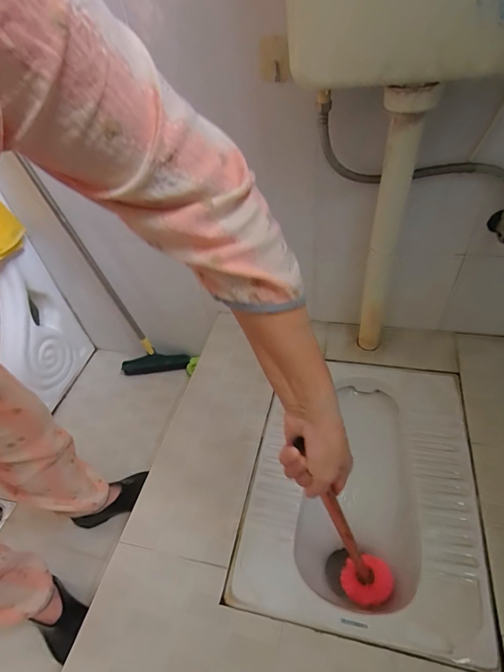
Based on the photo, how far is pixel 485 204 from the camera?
0.68 meters

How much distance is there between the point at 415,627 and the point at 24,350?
107.4cm

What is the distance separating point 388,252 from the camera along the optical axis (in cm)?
80.1

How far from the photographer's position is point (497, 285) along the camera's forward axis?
771 mm

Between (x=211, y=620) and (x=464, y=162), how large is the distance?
860 mm

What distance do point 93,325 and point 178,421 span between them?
0.61m

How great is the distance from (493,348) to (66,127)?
926mm

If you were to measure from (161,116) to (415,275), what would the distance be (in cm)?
73.3

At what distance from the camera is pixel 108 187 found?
0.785 feet

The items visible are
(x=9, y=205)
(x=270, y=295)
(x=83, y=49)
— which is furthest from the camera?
(x=9, y=205)

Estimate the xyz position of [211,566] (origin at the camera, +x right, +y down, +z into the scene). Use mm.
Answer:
(-66, 381, 590)

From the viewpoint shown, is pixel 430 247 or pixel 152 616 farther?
pixel 430 247

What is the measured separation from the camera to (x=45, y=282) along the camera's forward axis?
109.3cm

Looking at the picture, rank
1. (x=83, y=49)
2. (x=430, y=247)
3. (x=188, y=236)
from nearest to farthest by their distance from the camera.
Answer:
1. (x=83, y=49)
2. (x=188, y=236)
3. (x=430, y=247)

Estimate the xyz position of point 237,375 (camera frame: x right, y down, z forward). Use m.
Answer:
(-0.035, 0.097, 0.884)

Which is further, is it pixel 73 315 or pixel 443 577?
pixel 73 315

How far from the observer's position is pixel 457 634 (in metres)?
0.49

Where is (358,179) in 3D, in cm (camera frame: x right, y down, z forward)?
(19.3, -28.1, 67.3)

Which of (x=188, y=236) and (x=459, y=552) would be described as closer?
(x=188, y=236)

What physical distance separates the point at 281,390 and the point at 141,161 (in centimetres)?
22.5

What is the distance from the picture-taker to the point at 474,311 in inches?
32.33

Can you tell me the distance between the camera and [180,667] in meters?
0.51

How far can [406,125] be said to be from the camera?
567 millimetres
